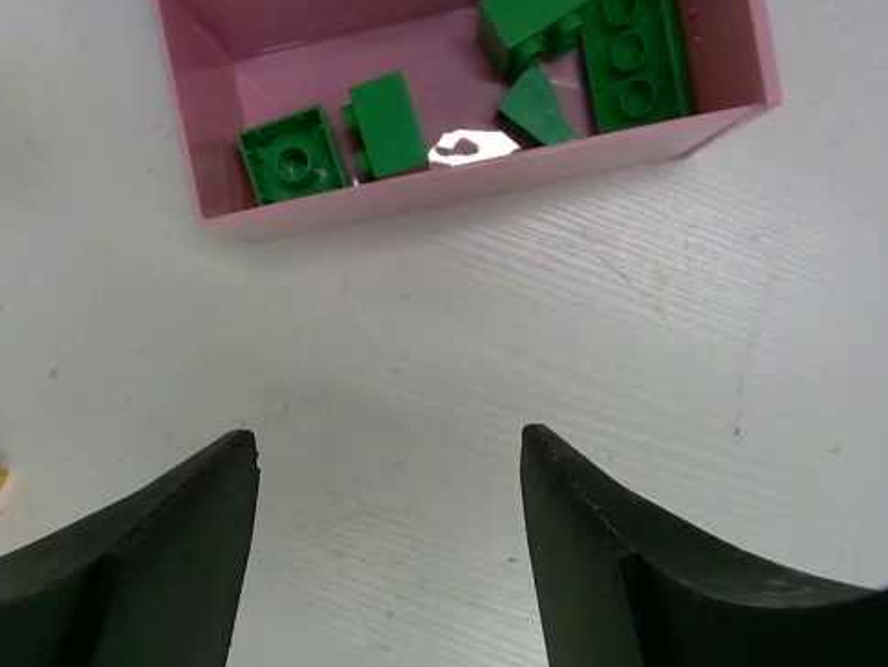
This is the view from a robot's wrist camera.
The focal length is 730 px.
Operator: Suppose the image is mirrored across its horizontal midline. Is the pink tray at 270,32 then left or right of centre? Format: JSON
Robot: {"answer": "left"}
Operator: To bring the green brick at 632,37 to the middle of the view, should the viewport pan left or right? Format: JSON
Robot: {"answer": "right"}
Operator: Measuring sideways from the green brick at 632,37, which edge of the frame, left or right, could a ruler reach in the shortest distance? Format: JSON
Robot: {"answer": "right"}
